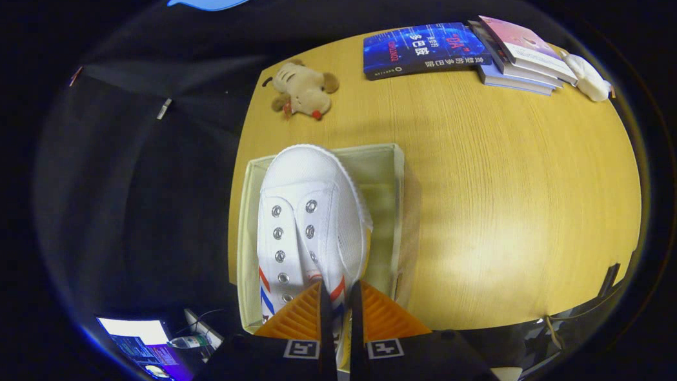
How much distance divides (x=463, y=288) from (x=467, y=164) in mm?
224

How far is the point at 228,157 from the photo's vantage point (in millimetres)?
864

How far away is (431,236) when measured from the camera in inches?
11.63

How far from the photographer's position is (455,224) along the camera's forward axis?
11.10 inches

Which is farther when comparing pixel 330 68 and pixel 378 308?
pixel 330 68

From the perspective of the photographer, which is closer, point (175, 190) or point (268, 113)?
point (268, 113)

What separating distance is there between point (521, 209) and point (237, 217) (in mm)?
621

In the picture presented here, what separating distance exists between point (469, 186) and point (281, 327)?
0.32 m

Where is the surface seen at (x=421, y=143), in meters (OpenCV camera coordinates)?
(0.139, -0.094, 0.333)

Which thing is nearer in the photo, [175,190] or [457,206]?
[457,206]

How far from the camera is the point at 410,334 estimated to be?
0.227 ft

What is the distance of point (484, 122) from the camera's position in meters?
0.28

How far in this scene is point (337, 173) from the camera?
0.14 metres

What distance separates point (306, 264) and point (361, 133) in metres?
0.32

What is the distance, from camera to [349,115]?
0.41 m

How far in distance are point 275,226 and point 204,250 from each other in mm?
820

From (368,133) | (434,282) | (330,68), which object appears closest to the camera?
(434,282)

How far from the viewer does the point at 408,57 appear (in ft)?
1.06

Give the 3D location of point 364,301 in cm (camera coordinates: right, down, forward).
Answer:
(1.5, 7.4, 10.8)

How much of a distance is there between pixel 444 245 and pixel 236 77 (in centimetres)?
97.5

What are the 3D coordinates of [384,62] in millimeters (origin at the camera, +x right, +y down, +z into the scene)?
(92, -303, 351)

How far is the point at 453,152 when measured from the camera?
30.5 centimetres

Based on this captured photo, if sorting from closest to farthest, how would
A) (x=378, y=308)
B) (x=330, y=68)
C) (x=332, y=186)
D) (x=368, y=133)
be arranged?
(x=378, y=308) < (x=332, y=186) < (x=368, y=133) < (x=330, y=68)
